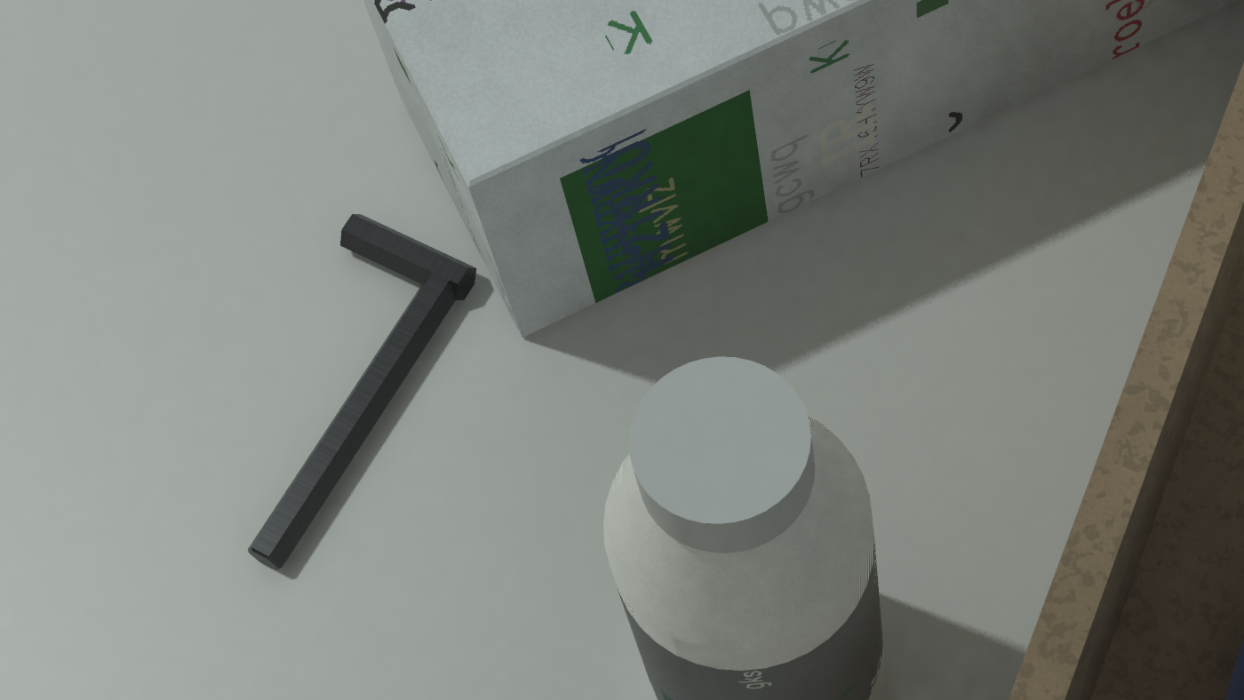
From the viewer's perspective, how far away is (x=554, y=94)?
19.41 inches

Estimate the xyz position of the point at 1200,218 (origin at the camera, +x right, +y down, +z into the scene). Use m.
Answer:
(0.107, -0.024, 0.457)

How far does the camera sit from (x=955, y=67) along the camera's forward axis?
1.745ft

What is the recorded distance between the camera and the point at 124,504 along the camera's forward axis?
542 mm

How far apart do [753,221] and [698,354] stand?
3.3 centimetres

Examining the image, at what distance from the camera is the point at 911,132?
54.7cm

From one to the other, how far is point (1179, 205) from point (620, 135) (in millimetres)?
132

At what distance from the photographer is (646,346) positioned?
1.782ft

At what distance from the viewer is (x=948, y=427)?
0.526 m

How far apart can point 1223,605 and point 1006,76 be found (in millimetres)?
127

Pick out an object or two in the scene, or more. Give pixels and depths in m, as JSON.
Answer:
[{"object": "hex key", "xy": [375, 381], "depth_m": 0.539}]

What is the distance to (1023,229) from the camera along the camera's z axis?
0.544m

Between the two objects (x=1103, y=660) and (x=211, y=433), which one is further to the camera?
(x=211, y=433)

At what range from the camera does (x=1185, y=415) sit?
1.626ft

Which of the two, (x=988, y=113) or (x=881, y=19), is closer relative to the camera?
(x=881, y=19)

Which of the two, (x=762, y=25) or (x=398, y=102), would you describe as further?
(x=398, y=102)

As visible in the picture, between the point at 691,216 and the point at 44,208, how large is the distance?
157mm

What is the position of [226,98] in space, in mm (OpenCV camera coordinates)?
(-94, -60, 586)
